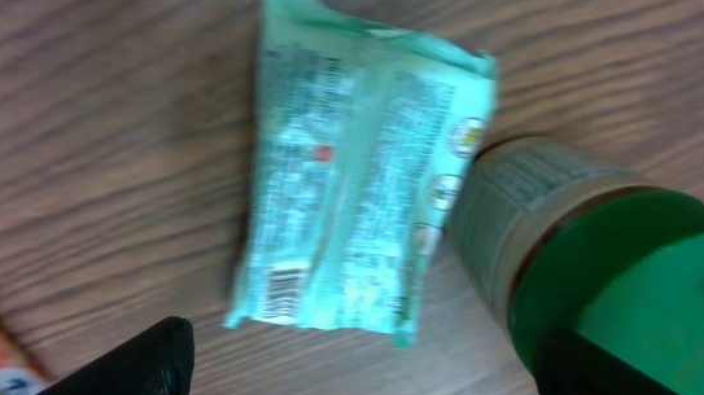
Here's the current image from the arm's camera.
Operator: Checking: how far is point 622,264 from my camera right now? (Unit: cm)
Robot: About 9.5 centimeters.
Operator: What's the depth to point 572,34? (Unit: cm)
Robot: It's about 14.9 centimeters away.
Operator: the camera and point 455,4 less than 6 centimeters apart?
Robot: no
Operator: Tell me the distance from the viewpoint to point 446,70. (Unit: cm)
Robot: Approximately 11.9 centimeters.
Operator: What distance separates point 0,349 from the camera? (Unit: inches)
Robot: I'd say 6.5 inches.
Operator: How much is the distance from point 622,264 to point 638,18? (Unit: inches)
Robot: The distance is about 4.3 inches.
